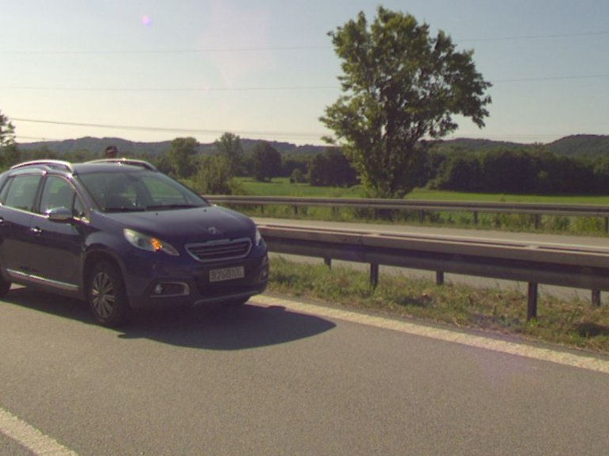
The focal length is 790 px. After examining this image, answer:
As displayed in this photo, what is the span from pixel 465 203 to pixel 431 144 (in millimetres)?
8467

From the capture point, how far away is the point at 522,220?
2588 cm

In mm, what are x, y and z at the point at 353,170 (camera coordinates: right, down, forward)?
(2105, -2413, 34142)

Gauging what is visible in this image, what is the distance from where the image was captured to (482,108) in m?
30.4

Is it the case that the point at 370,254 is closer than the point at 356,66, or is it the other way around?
the point at 370,254

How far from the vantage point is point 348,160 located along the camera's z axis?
108ft

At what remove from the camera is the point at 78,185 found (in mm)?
7894

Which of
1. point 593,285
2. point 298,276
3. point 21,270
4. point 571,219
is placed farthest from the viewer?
point 571,219

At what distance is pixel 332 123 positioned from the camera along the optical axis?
31638 millimetres

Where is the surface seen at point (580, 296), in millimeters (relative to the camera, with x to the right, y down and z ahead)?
(3368, 804, 9974)

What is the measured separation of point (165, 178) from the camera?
887 centimetres

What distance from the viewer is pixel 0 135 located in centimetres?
7044

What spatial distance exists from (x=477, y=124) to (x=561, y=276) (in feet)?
85.7

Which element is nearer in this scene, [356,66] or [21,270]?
[21,270]

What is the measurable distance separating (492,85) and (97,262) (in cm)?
2568

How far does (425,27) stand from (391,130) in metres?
4.28

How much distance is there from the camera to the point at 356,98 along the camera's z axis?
31.9 metres

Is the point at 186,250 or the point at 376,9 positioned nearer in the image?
the point at 186,250

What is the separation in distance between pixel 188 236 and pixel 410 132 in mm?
25407

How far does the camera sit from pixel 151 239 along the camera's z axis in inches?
278

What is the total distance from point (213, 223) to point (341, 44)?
26982 mm

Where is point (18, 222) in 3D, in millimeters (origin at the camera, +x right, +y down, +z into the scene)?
(-3087, -61, 8448)

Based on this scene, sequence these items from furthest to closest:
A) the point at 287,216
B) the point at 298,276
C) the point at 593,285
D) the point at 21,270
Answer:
1. the point at 287,216
2. the point at 298,276
3. the point at 21,270
4. the point at 593,285
